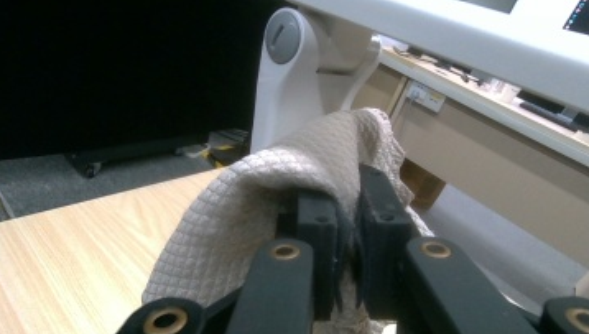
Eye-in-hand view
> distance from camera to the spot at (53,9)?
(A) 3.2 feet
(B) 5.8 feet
A
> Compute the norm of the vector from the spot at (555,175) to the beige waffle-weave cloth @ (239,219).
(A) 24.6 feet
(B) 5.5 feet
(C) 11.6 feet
B
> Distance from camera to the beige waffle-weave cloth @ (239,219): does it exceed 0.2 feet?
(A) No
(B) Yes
B
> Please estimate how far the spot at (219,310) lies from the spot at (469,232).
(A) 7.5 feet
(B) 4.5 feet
A
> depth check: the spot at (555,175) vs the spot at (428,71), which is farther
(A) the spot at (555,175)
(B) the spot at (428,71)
B
